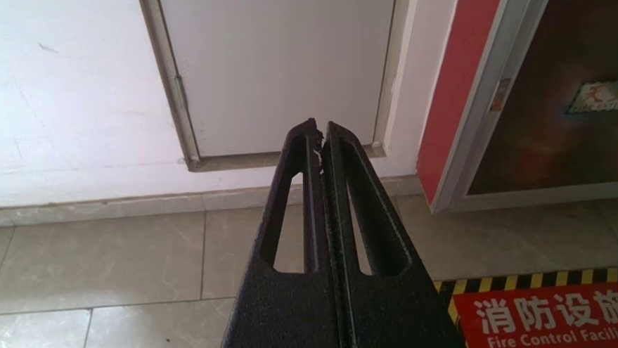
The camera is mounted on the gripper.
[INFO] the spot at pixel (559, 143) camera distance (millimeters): 1095
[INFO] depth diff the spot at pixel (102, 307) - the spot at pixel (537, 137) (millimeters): 190
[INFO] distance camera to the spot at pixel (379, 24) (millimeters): 1045
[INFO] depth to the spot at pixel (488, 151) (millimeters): 1084
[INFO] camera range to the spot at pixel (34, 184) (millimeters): 1305
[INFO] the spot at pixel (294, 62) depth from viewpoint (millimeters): 1099
